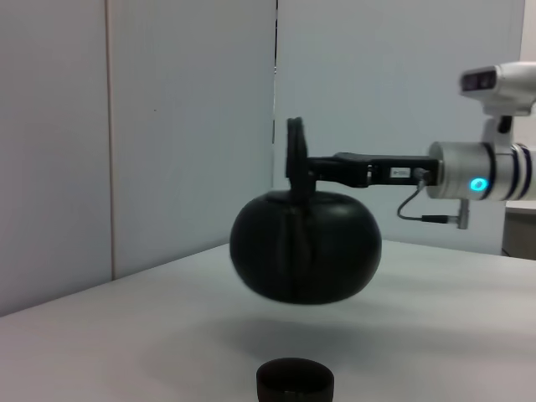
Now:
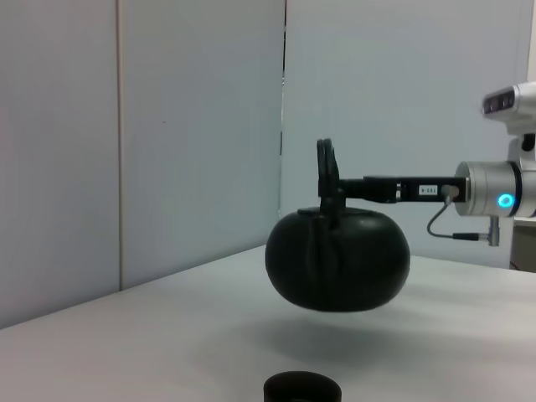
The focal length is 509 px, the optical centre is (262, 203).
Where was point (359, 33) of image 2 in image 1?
[350, 21]
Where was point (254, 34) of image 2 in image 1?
[244, 22]
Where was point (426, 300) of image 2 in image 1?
[417, 287]
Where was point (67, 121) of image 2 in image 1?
[56, 110]
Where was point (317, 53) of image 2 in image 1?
[308, 41]
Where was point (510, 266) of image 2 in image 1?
[501, 253]
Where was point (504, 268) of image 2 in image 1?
[494, 255]
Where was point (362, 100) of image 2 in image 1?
[353, 89]
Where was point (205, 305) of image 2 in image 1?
[197, 294]
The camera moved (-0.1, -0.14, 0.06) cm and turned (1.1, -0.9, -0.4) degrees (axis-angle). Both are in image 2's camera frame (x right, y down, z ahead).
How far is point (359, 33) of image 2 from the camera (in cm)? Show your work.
Match in image 1: (350, 21)
Lens distortion: small
With the camera's turn undone = (350, 21) rotated by (-1.1, 0.9, 0.4) degrees = (359, 32)
Disparity in y = 32 - 33 = -1 px, too small to triangulate
Estimated depth ≈ 86.8 cm
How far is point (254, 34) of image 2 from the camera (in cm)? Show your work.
Match in image 1: (244, 22)
Lens distortion: small
With the camera's turn undone = (244, 22) rotated by (-1.1, 0.9, 0.4) degrees = (253, 33)
Disparity in x = 253 - 254 = -1 px, too small to triangulate
Estimated depth ≈ 84.2 cm
